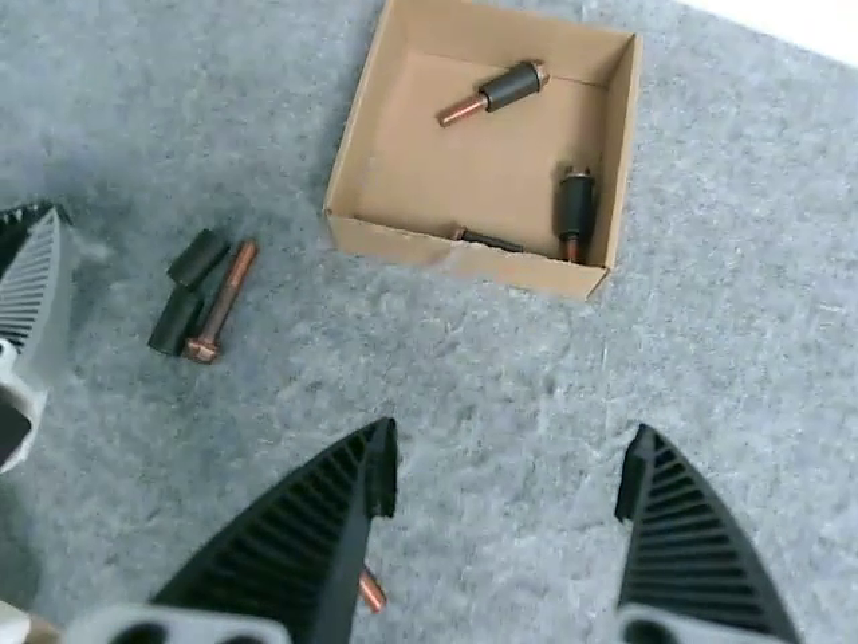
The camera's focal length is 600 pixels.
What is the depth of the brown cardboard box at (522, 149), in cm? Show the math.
Physical span ≈ 15.1 cm
Endpoints: (349, 115), (628, 170)
Span in the image = √((628 - 349)² + (170 - 115)²) = 284 px
Distance from the camera = focal length × physical span / span in the image = 600 × 15.1 / 284 = 31.9 cm
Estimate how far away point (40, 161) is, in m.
0.369
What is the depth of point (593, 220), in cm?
34.8
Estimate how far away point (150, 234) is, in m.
0.357
